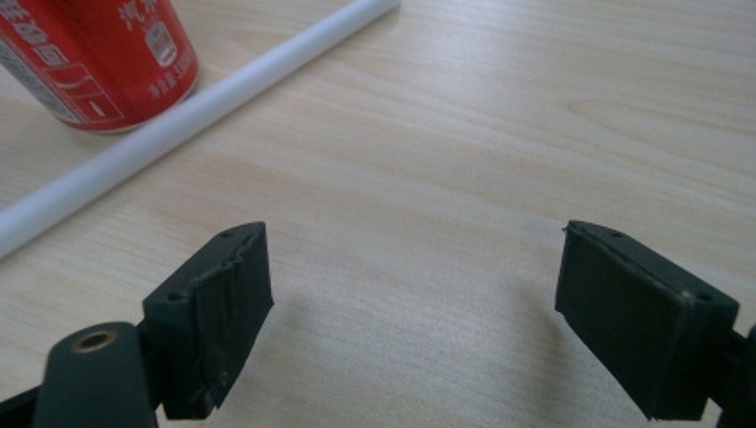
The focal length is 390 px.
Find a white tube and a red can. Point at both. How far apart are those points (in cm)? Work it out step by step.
White tube: at (77, 188), depth ≈ 13.0 cm
Red can: at (98, 54), depth ≈ 11.6 cm
Difference in the image plane ≈ 4.3 cm
Depth difference = 13.0 - 11.6 = 1.4 cm
Distance = √(difference in the image plane² + depth difference²) = √(4.3² + 1.4²) = 4.5 cm
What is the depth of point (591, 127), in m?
0.144
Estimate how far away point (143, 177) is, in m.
0.136
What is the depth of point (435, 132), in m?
0.144
